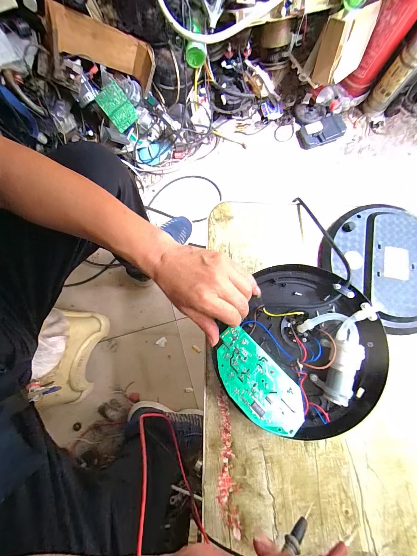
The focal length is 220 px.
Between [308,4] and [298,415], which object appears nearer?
[298,415]

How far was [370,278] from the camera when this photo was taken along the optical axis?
0.355m

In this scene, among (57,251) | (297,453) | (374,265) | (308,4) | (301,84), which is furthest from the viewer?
(301,84)

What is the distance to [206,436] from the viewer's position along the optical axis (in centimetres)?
32.1

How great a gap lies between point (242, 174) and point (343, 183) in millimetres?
436

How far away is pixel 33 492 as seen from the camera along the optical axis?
12.21 inches

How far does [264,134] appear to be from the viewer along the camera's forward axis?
38.27 inches

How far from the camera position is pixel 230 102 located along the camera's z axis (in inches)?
35.05

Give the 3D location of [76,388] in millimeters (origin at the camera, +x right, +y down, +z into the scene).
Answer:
(-403, 337, 685)

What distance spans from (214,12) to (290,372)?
1.081 metres

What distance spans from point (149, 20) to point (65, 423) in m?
1.340

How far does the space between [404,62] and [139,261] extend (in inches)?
46.31

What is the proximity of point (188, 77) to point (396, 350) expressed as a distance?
1.036m

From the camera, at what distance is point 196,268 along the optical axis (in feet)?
0.892

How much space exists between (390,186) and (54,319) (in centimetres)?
132.3

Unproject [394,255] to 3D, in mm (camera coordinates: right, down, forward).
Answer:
(297, -36, 359)

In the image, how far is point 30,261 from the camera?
40.2 centimetres

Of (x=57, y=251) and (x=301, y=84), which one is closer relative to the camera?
(x=57, y=251)

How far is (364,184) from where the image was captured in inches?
37.72

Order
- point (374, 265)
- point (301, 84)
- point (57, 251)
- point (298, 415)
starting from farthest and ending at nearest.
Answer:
1. point (301, 84)
2. point (57, 251)
3. point (374, 265)
4. point (298, 415)

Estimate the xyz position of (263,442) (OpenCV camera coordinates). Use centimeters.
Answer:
(7.7, 23.2, 31.8)

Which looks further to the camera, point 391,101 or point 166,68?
point 391,101

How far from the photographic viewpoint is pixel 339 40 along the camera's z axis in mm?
705
